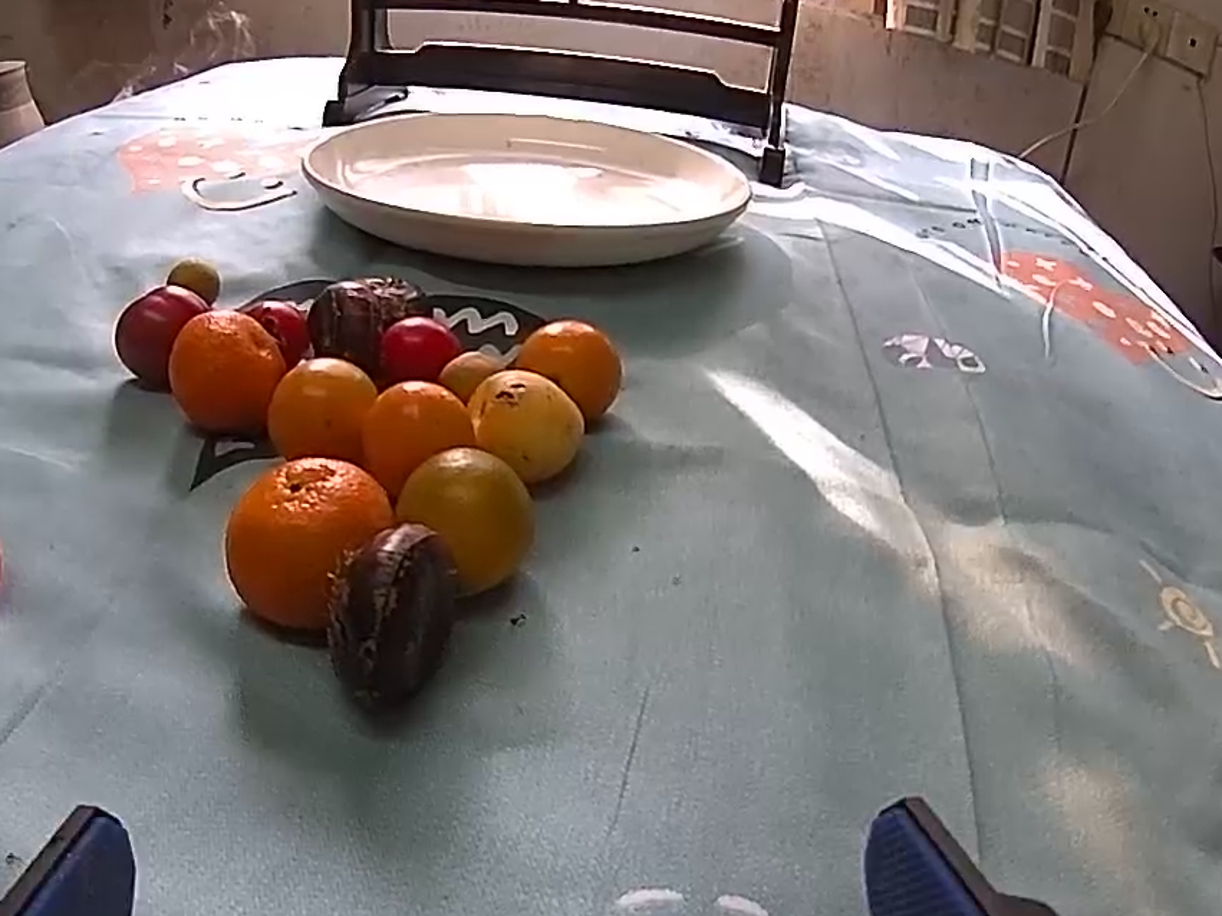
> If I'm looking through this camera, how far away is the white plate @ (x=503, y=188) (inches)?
19.9 inches
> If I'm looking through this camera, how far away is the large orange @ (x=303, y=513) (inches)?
8.5 inches
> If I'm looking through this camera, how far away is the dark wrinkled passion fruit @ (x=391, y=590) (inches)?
7.6 inches
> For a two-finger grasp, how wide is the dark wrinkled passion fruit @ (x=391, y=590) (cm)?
2.9 centimeters
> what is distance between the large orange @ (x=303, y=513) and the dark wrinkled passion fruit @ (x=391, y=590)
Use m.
0.039 meters
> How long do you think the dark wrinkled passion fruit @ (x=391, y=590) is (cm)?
4.3 centimeters
